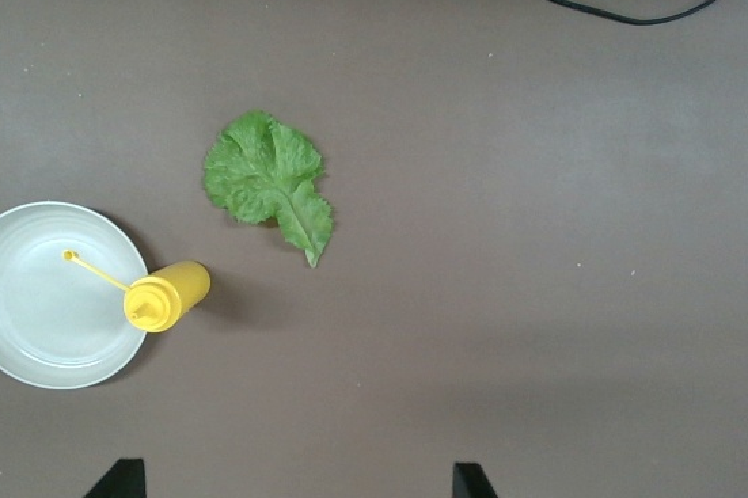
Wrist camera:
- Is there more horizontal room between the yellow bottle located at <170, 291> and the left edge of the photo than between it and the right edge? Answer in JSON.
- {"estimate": "no"}
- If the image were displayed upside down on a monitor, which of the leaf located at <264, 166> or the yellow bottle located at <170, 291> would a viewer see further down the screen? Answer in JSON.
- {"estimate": "the leaf"}
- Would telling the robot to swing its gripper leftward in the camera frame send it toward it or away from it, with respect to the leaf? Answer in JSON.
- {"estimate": "toward it"}
